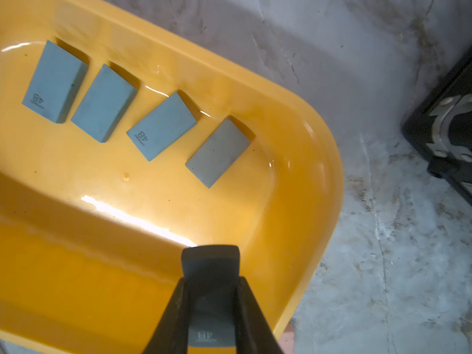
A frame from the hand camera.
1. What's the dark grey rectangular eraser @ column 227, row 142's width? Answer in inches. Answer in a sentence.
I'd put it at 0.9 in.
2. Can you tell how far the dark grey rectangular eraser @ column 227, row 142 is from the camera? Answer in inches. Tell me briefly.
Roughly 5.6 in from the viewpoint.
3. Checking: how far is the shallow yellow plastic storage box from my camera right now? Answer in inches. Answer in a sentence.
It's 6.4 in away.
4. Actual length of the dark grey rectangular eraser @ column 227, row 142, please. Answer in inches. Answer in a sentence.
My estimate is 1.7 in.
